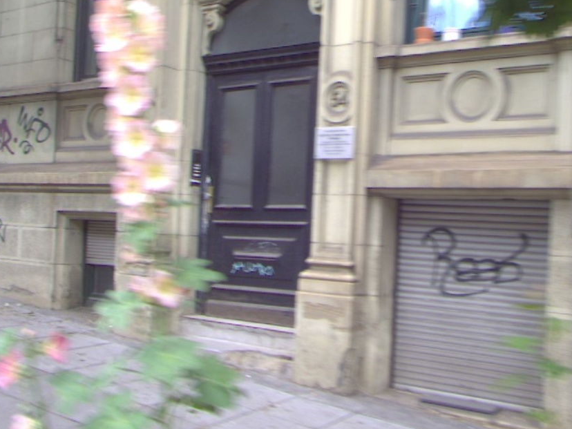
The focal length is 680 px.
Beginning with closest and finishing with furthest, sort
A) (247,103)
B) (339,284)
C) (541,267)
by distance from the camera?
(541,267) → (339,284) → (247,103)

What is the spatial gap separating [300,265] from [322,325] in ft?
2.81

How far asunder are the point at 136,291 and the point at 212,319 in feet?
2.46

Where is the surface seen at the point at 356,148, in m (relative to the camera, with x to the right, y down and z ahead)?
(0.55, -0.49, 5.27)

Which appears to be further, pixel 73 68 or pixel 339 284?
pixel 73 68

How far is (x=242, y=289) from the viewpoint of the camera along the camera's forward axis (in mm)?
6333

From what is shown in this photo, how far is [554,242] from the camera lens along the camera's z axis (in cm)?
453

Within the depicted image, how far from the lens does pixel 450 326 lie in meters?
5.21

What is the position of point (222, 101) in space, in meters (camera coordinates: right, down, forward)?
(-0.60, -1.03, 6.60)

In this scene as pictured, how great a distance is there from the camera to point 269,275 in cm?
618

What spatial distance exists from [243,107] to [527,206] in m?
3.31

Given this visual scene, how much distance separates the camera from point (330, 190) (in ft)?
17.7

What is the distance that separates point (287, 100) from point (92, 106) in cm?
208

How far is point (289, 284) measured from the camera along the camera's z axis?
6061 mm

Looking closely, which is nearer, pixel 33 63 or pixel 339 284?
pixel 339 284

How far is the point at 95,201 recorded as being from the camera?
23.6 ft

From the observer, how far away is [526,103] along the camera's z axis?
15.7ft

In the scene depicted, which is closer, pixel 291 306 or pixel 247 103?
pixel 291 306

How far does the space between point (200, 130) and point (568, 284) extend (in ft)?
12.2

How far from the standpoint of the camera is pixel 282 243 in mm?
6098

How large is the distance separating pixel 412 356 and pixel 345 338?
2.13 ft

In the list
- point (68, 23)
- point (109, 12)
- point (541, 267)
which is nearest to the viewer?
point (109, 12)

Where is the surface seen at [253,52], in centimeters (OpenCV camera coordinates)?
(-28, -140, 625)
